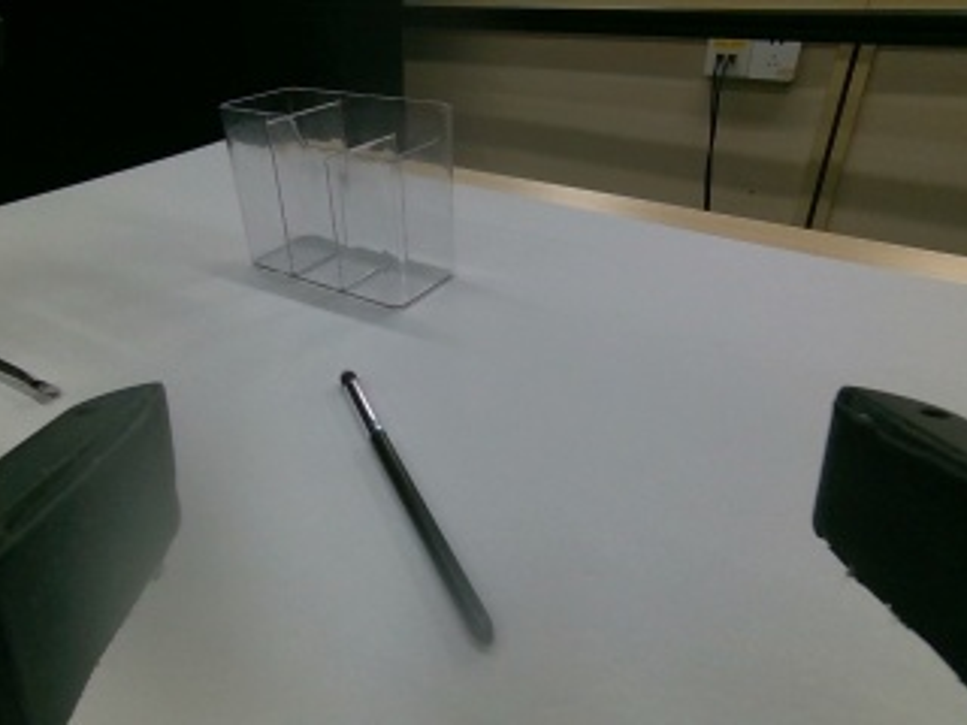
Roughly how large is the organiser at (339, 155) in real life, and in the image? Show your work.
Actual size ≈ 12.1 cm
Opposite edges: (336, 92), (336, 288)
Apparent size = 288 - 92 = 196 px
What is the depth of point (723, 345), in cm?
32.1
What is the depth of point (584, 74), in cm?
148.1
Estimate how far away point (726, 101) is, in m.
1.35
